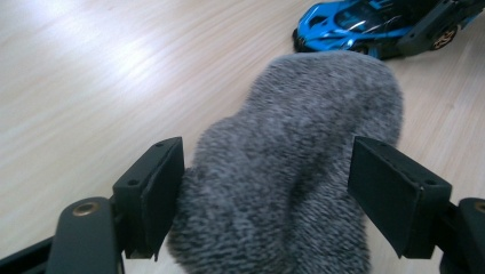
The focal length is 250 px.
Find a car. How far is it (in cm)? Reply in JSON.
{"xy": [384, 29], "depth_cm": 19.7}
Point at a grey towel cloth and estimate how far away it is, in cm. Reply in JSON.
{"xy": [270, 216], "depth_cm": 9.0}
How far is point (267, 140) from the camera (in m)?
0.103
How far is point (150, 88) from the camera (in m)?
0.195
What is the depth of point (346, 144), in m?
0.125
